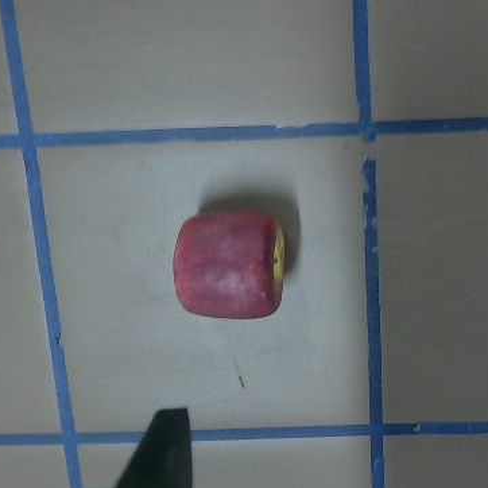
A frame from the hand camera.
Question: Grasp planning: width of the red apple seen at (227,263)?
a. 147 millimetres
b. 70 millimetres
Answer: b.

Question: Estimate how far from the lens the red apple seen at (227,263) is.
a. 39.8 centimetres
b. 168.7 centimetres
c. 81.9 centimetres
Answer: a.

